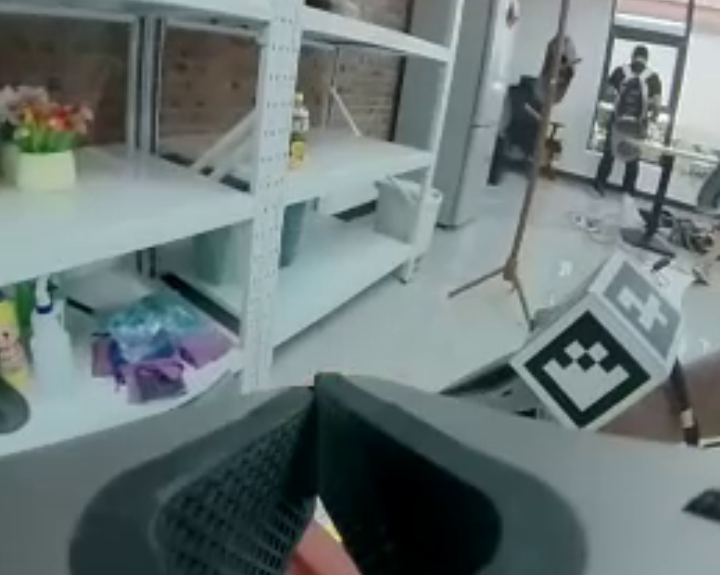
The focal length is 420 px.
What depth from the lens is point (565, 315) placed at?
0.230m

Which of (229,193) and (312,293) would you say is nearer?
(229,193)

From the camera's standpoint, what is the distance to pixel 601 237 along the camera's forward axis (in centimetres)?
290.5

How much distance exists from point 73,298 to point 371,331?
1.011m

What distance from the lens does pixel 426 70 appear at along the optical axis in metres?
2.275

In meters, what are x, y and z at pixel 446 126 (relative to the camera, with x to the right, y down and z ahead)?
(0.526, -0.930, 2.340)

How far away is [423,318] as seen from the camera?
171.9 cm

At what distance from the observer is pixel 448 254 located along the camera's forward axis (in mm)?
2308

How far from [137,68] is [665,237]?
148.73 inches

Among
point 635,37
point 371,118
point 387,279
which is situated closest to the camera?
point 387,279

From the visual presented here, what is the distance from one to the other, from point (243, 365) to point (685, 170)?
16.998 ft

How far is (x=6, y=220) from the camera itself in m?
0.555

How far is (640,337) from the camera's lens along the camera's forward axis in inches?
8.29

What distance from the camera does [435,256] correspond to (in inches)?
89.08

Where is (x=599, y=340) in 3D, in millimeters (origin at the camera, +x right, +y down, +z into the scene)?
(130, 33, 223)

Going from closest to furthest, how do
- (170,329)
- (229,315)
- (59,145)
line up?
(59,145) → (170,329) → (229,315)

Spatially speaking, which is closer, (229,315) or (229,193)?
(229,193)

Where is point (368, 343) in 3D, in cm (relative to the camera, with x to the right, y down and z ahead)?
(3.0, 19.8, 152.8)

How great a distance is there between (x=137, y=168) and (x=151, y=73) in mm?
378

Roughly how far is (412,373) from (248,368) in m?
0.559

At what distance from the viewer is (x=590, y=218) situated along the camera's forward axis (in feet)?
10.927

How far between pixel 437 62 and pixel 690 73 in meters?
3.814

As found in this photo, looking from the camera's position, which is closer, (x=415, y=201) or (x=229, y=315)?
(x=229, y=315)
